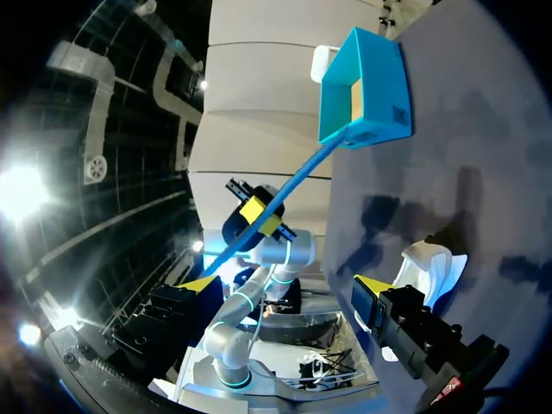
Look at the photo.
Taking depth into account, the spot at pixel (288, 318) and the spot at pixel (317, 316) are 0.42 metres apart.
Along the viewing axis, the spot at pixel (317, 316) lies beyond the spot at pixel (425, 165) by 1.99 metres.
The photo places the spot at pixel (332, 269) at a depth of 0.84 metres.
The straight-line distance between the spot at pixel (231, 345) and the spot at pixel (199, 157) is 1.63 metres.
